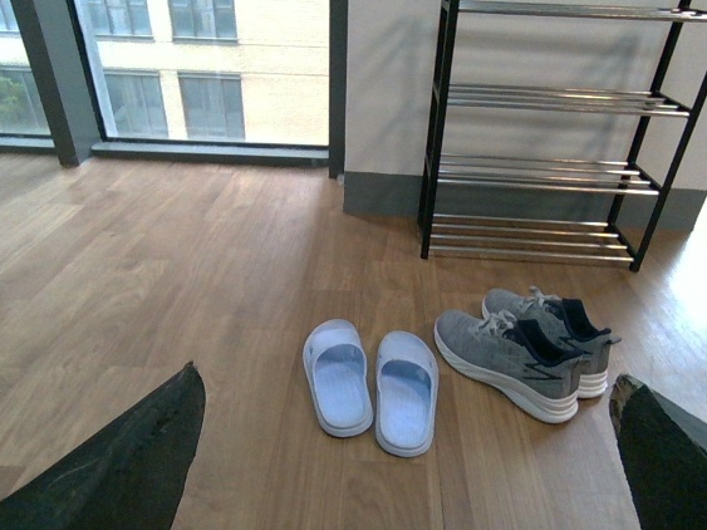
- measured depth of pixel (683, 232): 49.4 inches
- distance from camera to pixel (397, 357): 31.0 inches
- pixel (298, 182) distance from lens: 61.9 inches
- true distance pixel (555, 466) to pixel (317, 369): 14.7 inches
